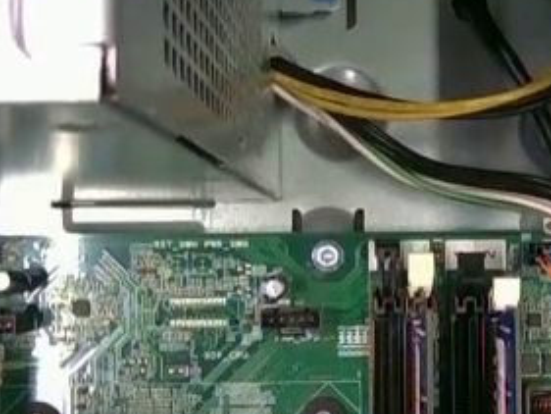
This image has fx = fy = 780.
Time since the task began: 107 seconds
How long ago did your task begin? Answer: 107 seconds ago
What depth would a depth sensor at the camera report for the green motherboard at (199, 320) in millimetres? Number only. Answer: 211
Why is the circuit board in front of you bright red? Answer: The circuit board isn't red; it's green.
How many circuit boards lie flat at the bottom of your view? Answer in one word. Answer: One
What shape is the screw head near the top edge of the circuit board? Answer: The screw head is round.
